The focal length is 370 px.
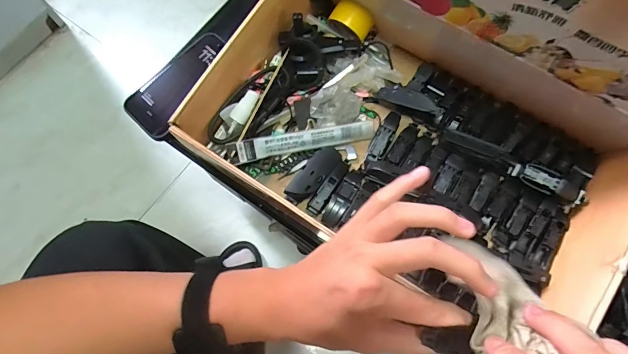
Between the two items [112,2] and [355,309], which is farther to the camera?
[112,2]

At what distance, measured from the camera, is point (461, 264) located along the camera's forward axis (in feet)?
0.725

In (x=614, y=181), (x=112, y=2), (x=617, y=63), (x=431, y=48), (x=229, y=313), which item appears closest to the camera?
(x=229, y=313)

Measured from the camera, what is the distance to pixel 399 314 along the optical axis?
226 mm

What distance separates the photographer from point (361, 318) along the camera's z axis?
232mm

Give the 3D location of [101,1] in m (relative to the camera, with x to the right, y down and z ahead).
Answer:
(-0.654, -0.537, 1.132)

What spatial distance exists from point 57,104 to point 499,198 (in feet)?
3.640

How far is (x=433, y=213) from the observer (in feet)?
0.770

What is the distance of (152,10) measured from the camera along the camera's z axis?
1.112m

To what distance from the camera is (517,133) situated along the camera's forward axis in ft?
1.444

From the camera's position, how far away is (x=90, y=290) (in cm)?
28.1

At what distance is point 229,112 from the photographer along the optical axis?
429 millimetres

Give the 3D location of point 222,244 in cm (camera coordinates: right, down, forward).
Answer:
(-21.8, 16.0, 87.3)

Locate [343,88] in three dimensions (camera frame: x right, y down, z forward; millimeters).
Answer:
(36, -108, 450)

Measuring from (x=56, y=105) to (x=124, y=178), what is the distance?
320mm

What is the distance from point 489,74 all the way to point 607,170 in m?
0.171

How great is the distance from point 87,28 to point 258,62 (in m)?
0.936

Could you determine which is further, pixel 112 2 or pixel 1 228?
pixel 112 2

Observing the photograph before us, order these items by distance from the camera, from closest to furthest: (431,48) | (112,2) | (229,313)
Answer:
1. (229,313)
2. (431,48)
3. (112,2)

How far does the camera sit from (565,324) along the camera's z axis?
20.9 cm

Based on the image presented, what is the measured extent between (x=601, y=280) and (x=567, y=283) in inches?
1.37

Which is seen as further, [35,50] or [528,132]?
[35,50]

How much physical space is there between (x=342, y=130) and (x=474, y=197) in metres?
0.168
